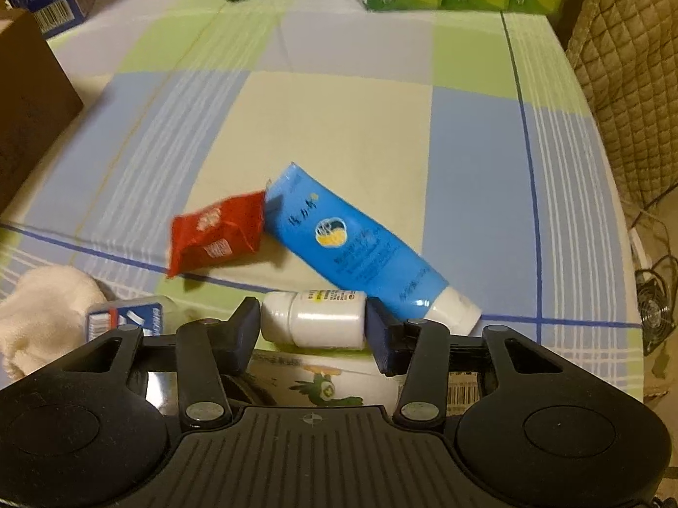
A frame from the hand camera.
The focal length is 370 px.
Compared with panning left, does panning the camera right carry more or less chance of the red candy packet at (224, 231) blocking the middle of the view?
less

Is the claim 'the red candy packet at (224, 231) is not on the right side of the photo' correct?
yes

